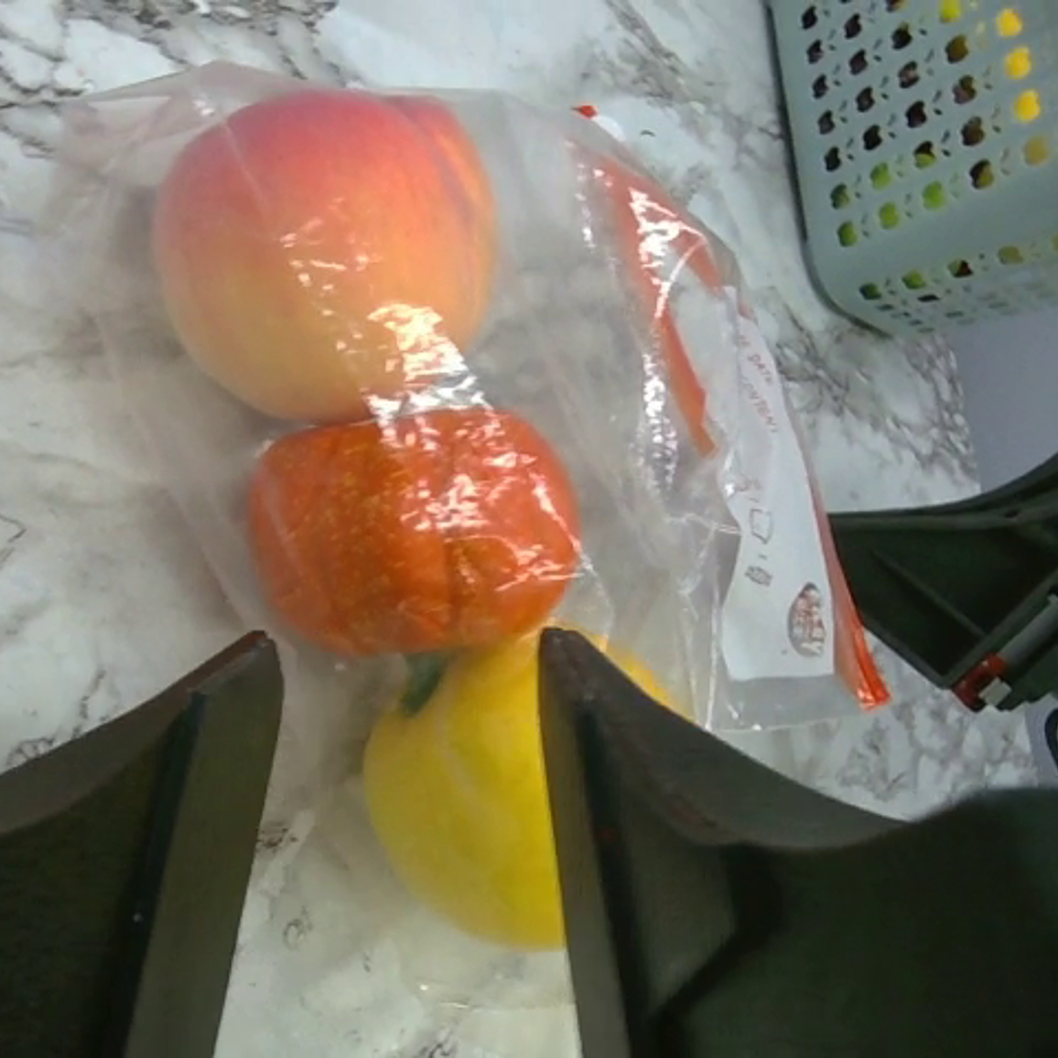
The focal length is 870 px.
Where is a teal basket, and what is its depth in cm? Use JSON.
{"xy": [966, 137], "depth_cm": 42.2}
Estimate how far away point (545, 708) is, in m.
0.140
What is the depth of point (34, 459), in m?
0.188
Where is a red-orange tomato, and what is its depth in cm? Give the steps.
Pixel: (419, 534)
Edge pixels: (257, 556), (576, 511)
Apparent size = sqrt((576 - 257)^2 + (556 - 511)^2) = 322 px
Actual size ≈ 6.6 cm
Distance from the camera = focal length * actual size / apparent size = 870 * 6.6 / 322 = 17.8 cm
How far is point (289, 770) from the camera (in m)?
0.218
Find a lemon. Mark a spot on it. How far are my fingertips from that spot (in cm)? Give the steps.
Where the fingertips would meet: pixel (407, 648), depth ≈ 14.9 cm
Lemon: pixel (452, 770), depth ≈ 18.8 cm
Ahead = object depth - fingertip depth = 18.8 - 14.9 = 3.9 cm
Right of the fingertips ≈ 0.8 cm
Down from the fingertips ≈ 3.2 cm
Distance = sqrt(ahead^2 + right^2 + down^2) = sqrt(3.9^2 + 0.8^2 + 3.2^2) = 5.1 cm
